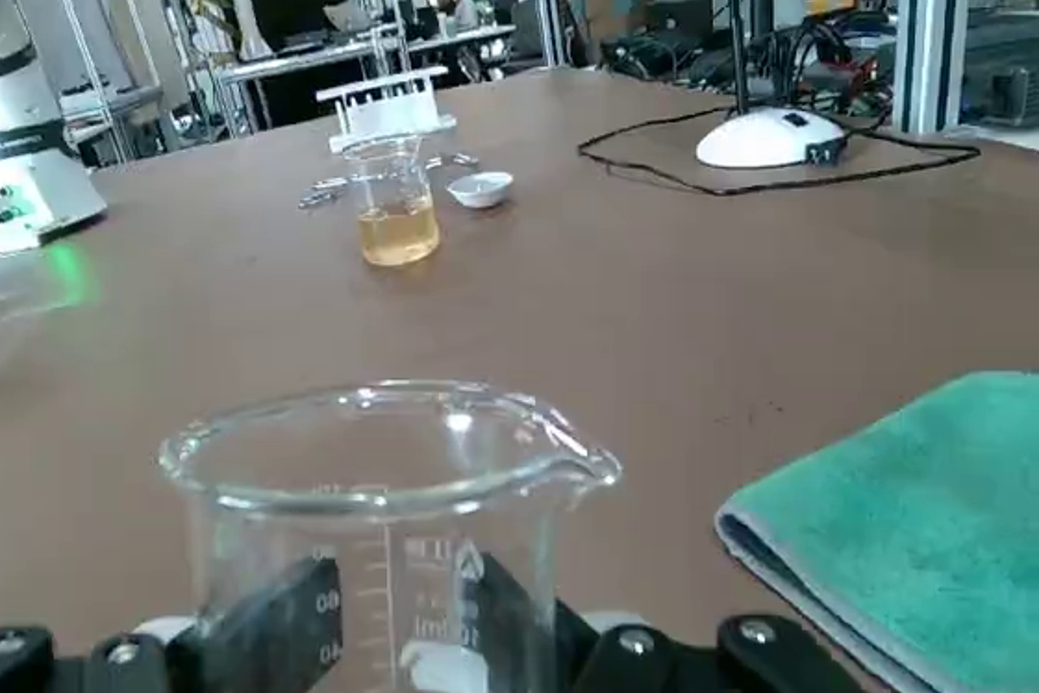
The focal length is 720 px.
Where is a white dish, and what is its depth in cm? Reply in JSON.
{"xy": [476, 191], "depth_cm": 71.7}
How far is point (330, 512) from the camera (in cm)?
11.0
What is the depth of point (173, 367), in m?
0.51
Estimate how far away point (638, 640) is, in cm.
11.0
